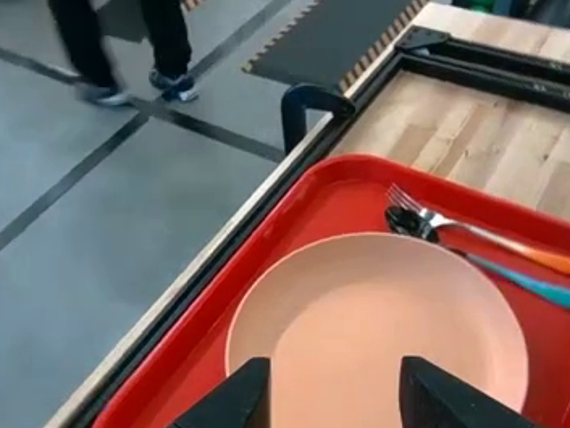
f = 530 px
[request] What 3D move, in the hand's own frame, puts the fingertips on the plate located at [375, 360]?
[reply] 0.062 metres right, 0.164 metres down, 0.327 metres forward
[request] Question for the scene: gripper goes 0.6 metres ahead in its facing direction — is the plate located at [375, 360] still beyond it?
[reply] no
